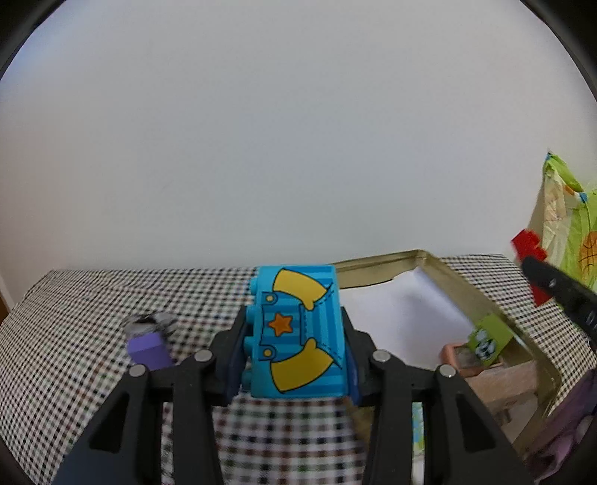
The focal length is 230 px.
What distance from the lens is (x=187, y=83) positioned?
23.8cm

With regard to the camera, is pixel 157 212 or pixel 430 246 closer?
pixel 157 212

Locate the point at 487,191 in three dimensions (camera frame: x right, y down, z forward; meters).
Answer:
(0.379, -0.121, 0.319)

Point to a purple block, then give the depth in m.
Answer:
(149,351), 0.176 m

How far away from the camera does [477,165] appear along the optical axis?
0.973 ft

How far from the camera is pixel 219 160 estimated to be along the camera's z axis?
0.985ft

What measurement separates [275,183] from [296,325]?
262mm

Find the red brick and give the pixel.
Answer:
(529, 250)

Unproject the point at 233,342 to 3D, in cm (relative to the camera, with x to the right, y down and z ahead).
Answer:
(-2.5, 3.6, 8.5)

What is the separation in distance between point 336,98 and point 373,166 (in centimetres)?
11.4

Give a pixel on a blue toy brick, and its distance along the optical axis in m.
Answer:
(298, 328), 0.094 m

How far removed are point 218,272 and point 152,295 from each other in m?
0.113

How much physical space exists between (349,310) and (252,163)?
0.235 m

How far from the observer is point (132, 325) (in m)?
0.199

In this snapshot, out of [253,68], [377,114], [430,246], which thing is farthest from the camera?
[430,246]

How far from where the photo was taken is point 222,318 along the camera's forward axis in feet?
0.861

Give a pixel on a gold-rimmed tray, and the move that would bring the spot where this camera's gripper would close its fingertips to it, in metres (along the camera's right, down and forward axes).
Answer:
(474, 294), offset (0.215, 0.014, 0.079)

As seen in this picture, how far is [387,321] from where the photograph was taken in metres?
0.241

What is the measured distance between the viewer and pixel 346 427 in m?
0.143

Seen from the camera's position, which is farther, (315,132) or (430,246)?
(430,246)

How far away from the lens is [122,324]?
0.775 ft
